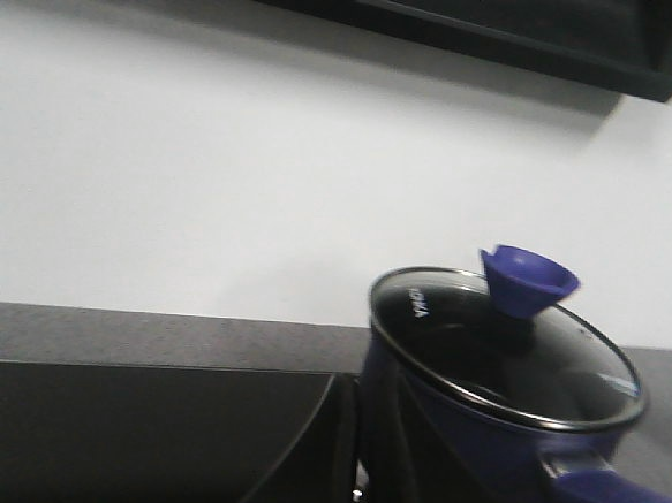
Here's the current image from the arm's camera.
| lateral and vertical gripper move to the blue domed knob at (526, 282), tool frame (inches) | 3 to the right, 2 down |
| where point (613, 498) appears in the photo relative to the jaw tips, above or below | below |
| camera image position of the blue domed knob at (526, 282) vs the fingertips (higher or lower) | higher |
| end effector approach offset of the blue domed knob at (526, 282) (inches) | 7 |
